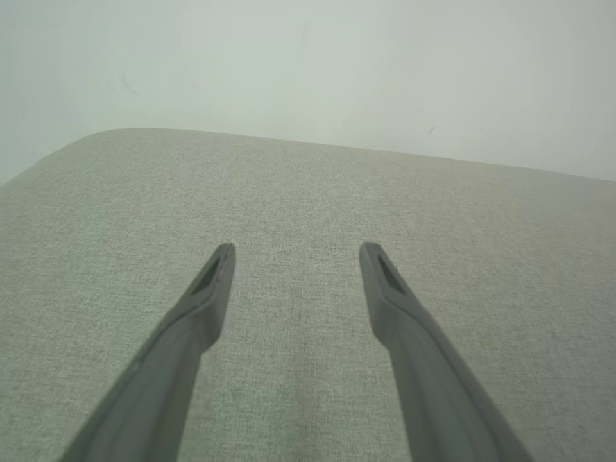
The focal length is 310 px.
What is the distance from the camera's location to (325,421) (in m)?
0.16

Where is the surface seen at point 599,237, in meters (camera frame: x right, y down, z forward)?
(0.299, 0.007, 0.319)

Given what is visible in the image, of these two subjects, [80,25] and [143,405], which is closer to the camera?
[143,405]

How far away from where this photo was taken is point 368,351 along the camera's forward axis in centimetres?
19.3

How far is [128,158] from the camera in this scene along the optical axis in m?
0.36

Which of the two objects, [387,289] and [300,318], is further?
[300,318]

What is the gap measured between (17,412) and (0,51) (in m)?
0.71

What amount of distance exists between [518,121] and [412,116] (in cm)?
21.4

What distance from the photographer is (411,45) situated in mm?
562

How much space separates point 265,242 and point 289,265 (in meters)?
0.03

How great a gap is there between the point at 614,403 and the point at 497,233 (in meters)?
0.15

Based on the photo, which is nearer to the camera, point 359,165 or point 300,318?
point 300,318

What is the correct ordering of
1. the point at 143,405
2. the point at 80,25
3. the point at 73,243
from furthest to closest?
1. the point at 80,25
2. the point at 73,243
3. the point at 143,405

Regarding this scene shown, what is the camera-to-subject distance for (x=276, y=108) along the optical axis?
614 mm

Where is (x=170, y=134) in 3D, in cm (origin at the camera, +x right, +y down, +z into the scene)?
(-19.6, -13.8, 44.2)

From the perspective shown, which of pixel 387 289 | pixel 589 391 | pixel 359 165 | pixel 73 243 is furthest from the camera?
pixel 359 165

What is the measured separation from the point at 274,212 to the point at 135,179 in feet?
0.51

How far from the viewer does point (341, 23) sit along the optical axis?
0.54 meters

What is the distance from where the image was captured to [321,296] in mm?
219

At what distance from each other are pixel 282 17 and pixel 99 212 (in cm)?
46.0

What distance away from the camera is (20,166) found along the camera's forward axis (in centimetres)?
64.9

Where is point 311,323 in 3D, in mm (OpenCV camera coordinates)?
(3, 61, 203)

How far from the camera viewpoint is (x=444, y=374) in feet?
0.21
